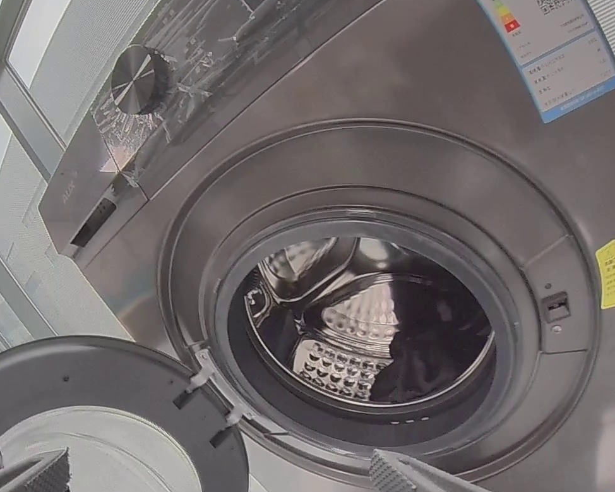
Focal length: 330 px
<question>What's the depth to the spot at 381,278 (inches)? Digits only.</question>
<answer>23.6</answer>
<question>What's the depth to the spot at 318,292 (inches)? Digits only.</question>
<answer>25.9</answer>
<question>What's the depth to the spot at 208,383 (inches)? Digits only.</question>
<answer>15.7</answer>
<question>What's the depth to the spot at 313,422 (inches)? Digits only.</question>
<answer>16.1</answer>
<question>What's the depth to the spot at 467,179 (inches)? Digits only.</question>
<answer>8.9</answer>
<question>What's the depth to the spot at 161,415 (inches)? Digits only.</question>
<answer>13.1</answer>
